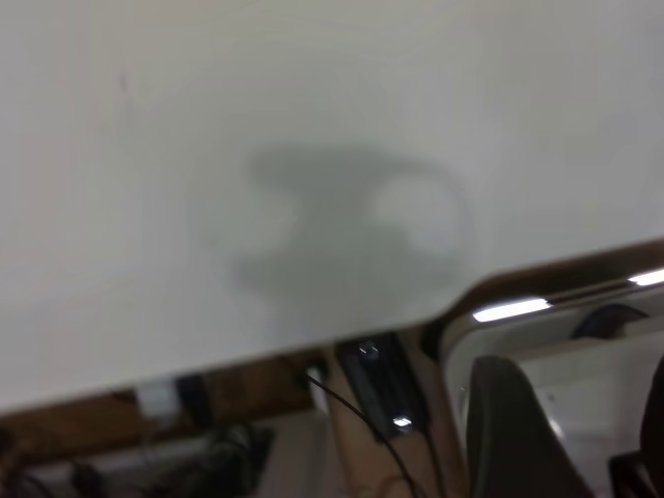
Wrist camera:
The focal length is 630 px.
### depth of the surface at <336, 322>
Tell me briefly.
It's about 49.2 cm away.

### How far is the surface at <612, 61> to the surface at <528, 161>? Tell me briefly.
About 8.8 cm.

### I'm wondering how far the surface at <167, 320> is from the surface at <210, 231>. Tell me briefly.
Straight line: 7.8 cm.

